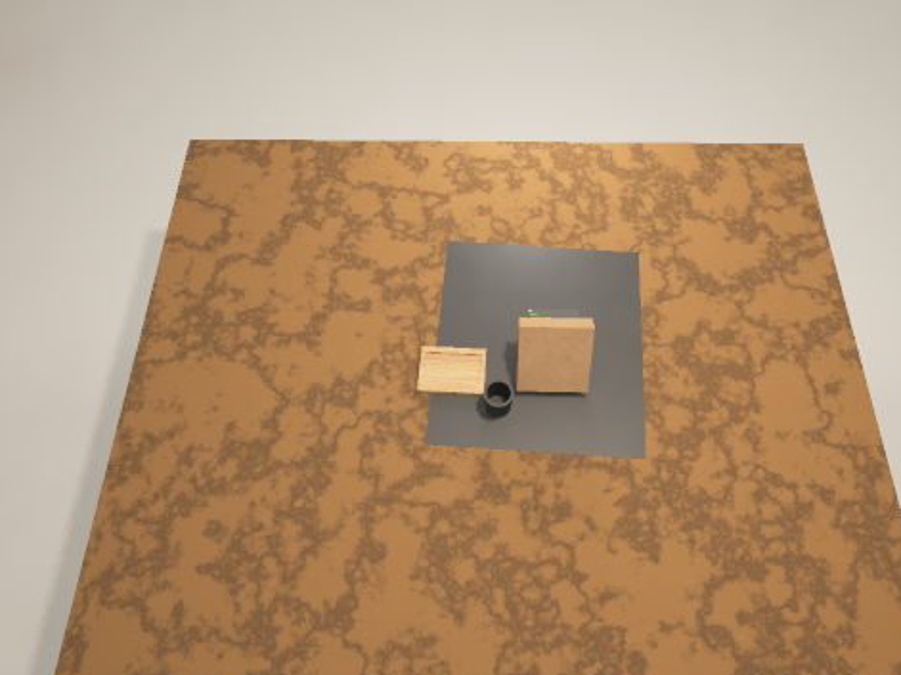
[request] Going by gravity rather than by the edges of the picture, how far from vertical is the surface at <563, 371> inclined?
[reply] 34°
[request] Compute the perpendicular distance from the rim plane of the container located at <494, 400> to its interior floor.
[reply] 0.048 m
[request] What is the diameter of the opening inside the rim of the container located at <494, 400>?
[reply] 0.036 m
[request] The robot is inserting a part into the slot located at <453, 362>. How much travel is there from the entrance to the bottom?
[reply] 0.005 m
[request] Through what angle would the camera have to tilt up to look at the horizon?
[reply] 62°
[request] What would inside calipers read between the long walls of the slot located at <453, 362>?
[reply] 0.034 m
